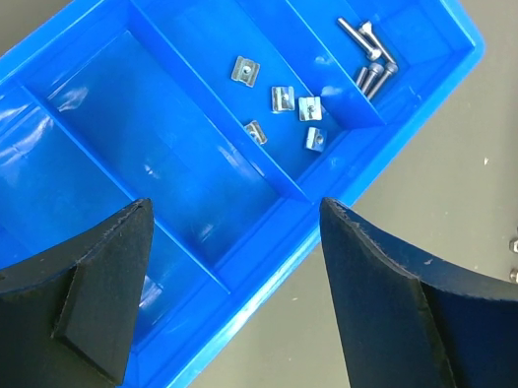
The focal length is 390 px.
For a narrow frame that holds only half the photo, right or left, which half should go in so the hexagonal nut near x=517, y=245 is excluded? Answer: left
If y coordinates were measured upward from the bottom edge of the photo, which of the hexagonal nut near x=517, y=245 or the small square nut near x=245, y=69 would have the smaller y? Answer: the hexagonal nut
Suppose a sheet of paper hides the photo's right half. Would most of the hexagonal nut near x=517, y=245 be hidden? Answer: yes
